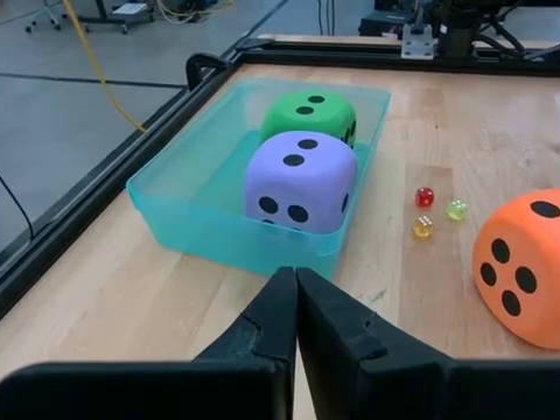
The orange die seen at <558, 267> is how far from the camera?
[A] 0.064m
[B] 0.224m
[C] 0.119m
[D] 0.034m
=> [B] 0.224m
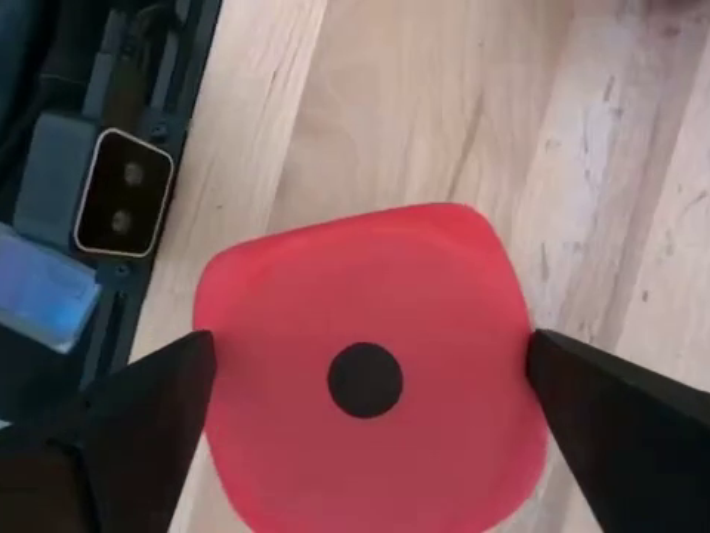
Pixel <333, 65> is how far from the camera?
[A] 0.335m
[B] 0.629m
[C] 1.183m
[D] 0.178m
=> [D] 0.178m
